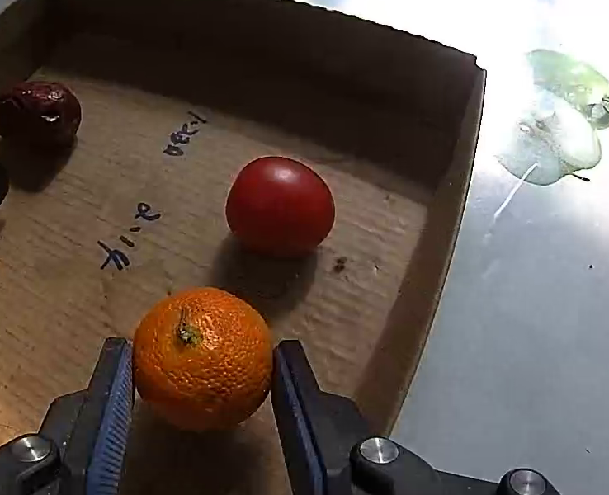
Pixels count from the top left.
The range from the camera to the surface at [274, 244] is 15 cm.
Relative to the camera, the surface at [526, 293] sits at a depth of 16 cm.
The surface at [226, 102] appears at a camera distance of 19 cm.
